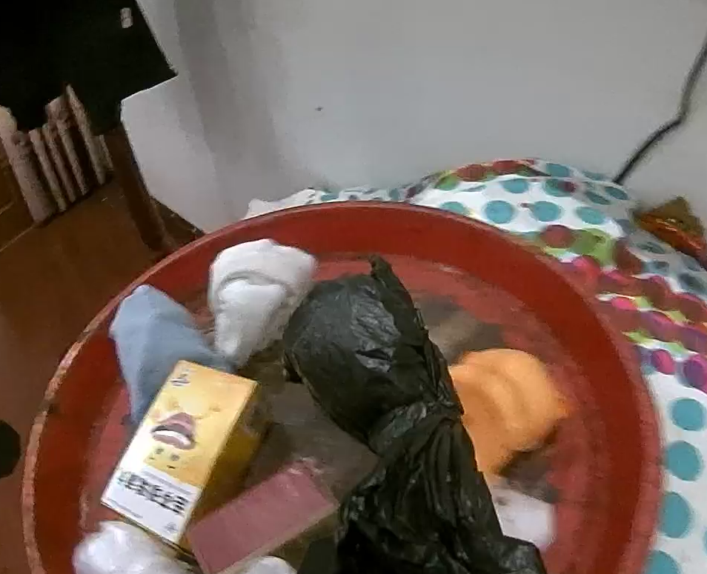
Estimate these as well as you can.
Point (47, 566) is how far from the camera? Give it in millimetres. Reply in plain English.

The camera is separated from point (47, 566) by 145 millimetres.

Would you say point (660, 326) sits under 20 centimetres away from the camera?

Nope

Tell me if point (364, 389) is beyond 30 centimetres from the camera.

Nope

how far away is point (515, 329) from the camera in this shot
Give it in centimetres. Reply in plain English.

Point (515, 329) appears at a camera distance of 26.5 centimetres.

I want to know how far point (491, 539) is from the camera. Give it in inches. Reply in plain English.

From the viewpoint of this photo, point (491, 539) is 3.0 inches away.

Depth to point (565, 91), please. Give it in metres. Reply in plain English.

The distance between the lens and point (565, 91) is 0.362 metres.

